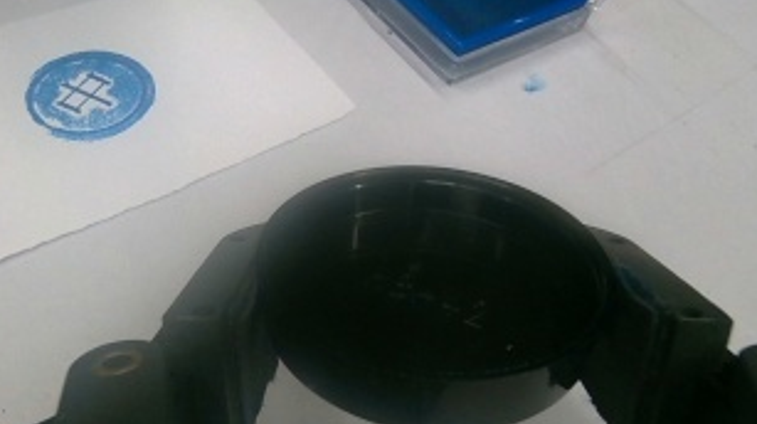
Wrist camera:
Q1. Were the photo reflected across its horizontal midline, where would the paper at (38, 122) end up, left or right?
A1. Left.

Q2. If the robot was trying to centre the stamp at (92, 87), did its aim overshoot to the right?
A2. Yes.

Q3. Were the photo reflected across its horizontal midline, where would the paper at (38, 122) end up, left or right?
A3. Left.

